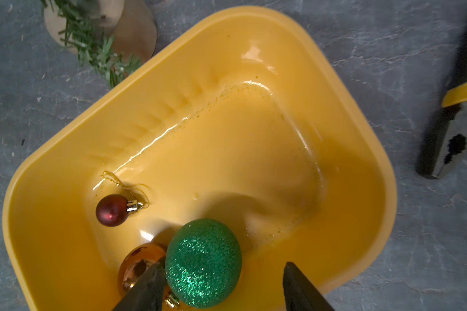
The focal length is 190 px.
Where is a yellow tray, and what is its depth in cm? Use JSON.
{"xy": [235, 125], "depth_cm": 17.9}
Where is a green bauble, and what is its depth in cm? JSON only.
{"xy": [204, 255], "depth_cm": 13.2}
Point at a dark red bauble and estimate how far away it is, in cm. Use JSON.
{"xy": [112, 213], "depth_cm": 17.5}
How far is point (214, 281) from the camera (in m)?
0.13
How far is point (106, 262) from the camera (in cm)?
19.0
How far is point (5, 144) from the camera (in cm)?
22.6
